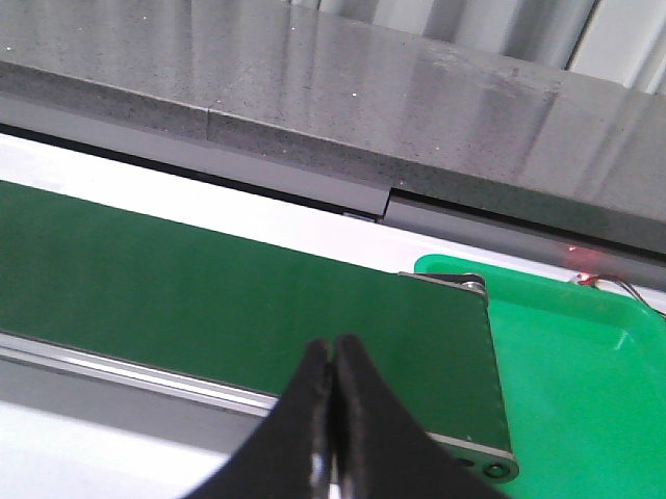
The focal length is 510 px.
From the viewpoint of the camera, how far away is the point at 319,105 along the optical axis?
0.634 meters

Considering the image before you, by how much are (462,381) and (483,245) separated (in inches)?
11.77

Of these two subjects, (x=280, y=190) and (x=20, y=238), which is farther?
(x=280, y=190)

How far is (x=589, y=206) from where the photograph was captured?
55.8 cm

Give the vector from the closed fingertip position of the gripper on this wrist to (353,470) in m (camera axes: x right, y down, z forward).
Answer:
(0.000, -0.001, -0.047)

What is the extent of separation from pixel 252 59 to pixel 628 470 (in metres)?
0.634

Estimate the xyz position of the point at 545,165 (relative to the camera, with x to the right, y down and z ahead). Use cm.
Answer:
(25.9, -8.6, 61.7)

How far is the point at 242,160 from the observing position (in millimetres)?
596

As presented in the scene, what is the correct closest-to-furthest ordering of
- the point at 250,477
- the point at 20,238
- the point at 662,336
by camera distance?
the point at 250,477 < the point at 20,238 < the point at 662,336

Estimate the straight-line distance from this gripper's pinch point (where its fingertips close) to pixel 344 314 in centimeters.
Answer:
26.5

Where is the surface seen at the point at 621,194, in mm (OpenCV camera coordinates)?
(334, -49, 590)

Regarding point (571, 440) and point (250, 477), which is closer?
point (250, 477)

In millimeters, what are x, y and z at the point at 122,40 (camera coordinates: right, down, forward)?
(-271, -259, 677)

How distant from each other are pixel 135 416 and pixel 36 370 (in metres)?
0.069

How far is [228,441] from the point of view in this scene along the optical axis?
34.3 cm

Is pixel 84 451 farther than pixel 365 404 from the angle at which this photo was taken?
Yes

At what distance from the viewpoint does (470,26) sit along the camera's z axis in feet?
3.472

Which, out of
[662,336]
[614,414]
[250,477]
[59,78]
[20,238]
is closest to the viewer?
[250,477]

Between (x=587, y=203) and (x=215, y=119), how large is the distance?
0.414 metres

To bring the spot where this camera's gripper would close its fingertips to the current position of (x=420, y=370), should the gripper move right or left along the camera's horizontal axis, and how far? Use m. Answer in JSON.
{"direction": "right", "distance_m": 0.059}

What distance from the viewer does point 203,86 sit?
0.609 metres

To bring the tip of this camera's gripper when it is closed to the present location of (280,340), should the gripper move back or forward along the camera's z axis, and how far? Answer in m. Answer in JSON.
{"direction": "forward", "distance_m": 0.231}

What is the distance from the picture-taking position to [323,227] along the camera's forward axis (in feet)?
1.928

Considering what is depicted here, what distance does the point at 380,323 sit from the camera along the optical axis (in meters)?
0.379

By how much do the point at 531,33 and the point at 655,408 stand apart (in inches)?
32.42

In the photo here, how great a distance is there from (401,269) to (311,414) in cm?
47.7

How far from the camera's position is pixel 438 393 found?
336 mm
